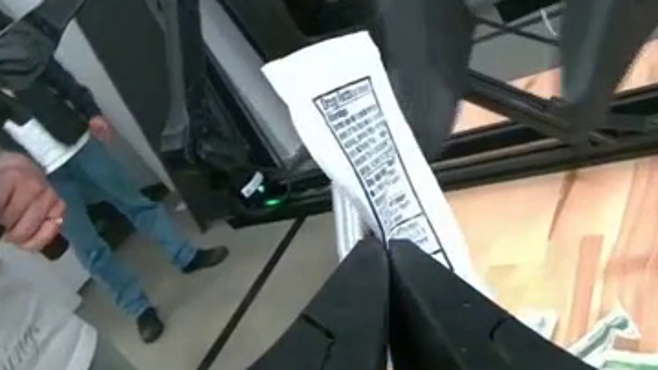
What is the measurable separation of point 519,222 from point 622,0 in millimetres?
398

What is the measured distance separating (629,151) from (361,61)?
0.44 meters

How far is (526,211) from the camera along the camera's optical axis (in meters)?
0.51

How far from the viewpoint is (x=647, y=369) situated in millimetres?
332

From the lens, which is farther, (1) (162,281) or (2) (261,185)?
(1) (162,281)

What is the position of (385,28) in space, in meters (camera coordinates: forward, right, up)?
(0.144, 0.014, 0.039)

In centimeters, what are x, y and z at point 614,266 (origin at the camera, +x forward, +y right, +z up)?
(40.7, 19.7, -5.6)

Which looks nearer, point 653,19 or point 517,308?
point 653,19

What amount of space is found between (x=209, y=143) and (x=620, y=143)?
0.49 metres

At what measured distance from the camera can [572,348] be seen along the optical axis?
0.37 metres

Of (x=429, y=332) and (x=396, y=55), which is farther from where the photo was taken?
(x=396, y=55)

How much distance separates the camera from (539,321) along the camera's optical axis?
1.339 ft

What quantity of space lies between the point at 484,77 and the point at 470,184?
0.390 ft

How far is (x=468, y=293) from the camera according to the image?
0.08 metres

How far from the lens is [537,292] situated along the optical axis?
43.0 centimetres

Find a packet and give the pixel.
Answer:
(371, 169)

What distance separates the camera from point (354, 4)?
8.70 inches

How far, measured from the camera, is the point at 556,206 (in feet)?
1.60
